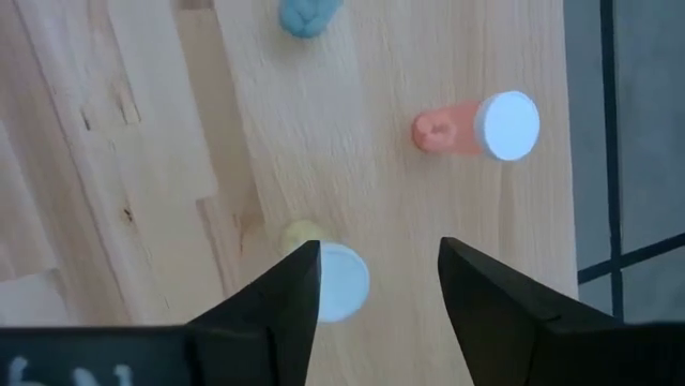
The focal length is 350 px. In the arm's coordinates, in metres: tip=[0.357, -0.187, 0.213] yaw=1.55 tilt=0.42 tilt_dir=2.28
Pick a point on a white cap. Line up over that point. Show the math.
White cap: pixel (340, 281)
Where the gripper would land: (323, 220)
Offset right in the picture ≈ -0.010 m (measured parallel to the ground, though from here the point appears right of the landing spot)
Offset up in the picture ≈ -0.011 m
Picture right, in the arm's axes = (cos(yaw), sin(yaw)) = (cos(1.55), sin(1.55)) = (0.021, 1.000)
Picture up, in the arm's axes = (-sin(yaw), cos(yaw)) = (-1.000, 0.021)
Move = offset right · picture right + offset up · picture up = -0.010 · (0.021, 1.000) + (-0.011) · (-1.000, 0.021) = (0.011, -0.010) m
Goal = tip + move = (0.357, -0.187) + (0.011, -0.010) = (0.368, -0.197) m
Length of the move = √(0.011² + (-0.010)²) = 0.015 m
Lined up before the move (within 0.02 m)? 0.015 < 0.02, so yes
